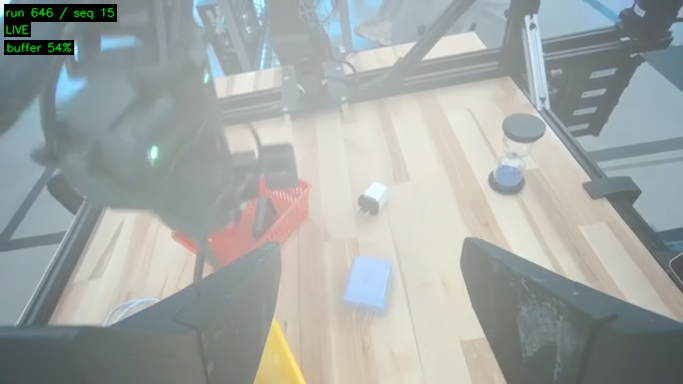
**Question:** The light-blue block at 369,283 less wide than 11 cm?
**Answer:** yes

